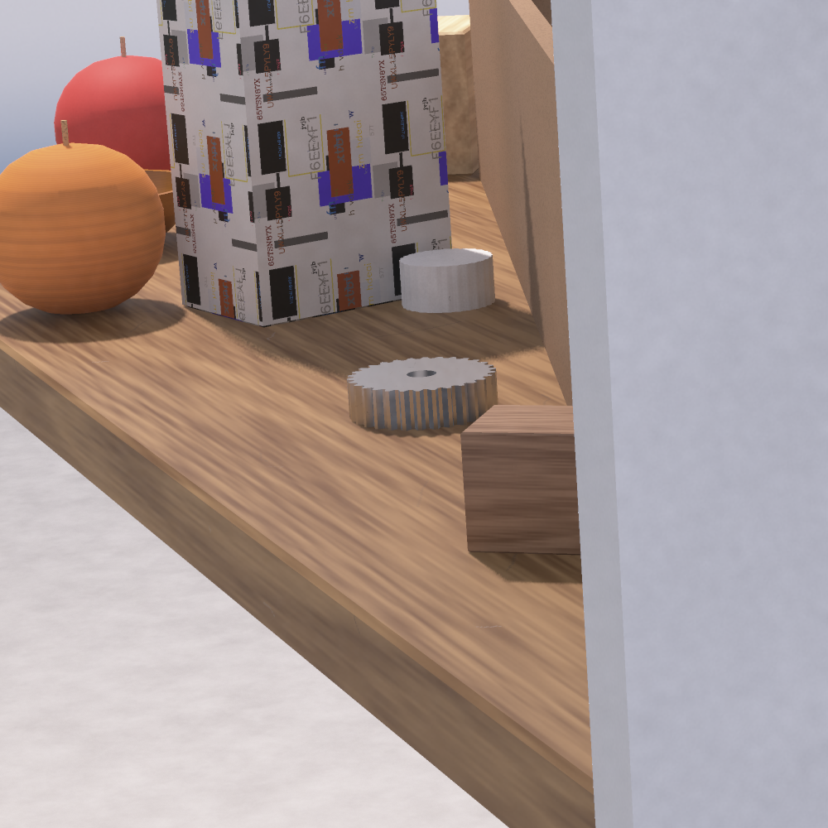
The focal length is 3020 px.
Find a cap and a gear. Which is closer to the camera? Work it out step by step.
Cap: pixel (447, 280), depth ~ 119.4 cm
Gear: pixel (421, 393), depth ~ 101.0 cm
Comparison: 101.0 < 119.4
Closer: gear
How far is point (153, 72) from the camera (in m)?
1.499
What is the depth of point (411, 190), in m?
1.220
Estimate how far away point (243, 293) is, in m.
1.199
